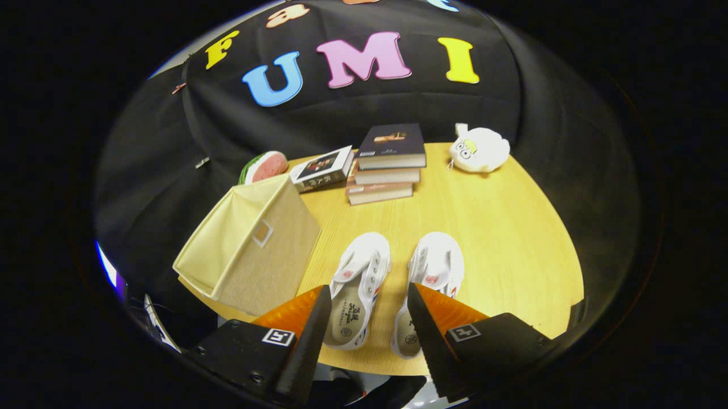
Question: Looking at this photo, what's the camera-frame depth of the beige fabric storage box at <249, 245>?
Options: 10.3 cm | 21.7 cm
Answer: 21.7 cm

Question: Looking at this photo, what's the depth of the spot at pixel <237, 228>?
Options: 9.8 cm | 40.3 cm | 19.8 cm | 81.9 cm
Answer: 40.3 cm

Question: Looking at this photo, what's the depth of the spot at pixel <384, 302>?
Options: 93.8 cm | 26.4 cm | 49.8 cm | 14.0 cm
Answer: 26.4 cm

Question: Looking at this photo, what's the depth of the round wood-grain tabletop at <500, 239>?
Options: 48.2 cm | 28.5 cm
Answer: 28.5 cm

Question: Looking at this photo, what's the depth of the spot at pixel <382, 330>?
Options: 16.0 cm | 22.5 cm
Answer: 22.5 cm

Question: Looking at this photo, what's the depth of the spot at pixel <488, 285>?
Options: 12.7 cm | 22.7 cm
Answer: 22.7 cm

